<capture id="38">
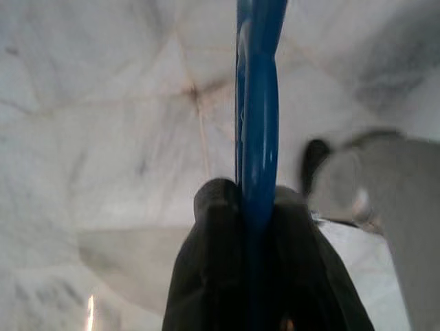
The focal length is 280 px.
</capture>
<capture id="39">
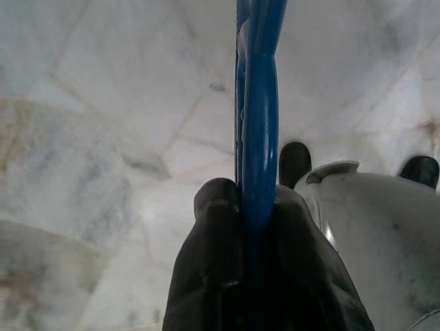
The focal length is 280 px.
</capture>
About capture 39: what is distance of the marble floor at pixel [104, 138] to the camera The camera is 655 millimetres from the marble floor at pixel [104, 138].
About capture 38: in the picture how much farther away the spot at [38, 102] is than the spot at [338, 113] It's 105 millimetres farther away.
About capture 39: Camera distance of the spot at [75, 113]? Roughly 647 millimetres.
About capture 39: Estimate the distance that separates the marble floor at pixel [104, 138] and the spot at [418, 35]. Straight line: 720 millimetres.
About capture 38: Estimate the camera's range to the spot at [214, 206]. 74 millimetres, roughly.
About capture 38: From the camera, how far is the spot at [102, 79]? Its depth is about 663 millimetres.
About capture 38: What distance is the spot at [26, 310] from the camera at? I'd estimate 823 millimetres.
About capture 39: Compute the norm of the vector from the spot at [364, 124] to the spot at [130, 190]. I'd say 558 millimetres.
